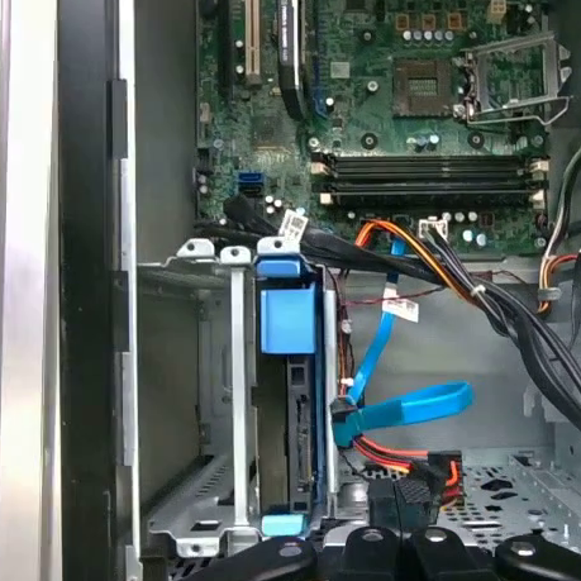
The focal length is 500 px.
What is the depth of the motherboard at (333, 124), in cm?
34.9
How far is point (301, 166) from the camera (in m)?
0.350
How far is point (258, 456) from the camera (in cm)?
21.1
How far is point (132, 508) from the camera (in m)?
0.198
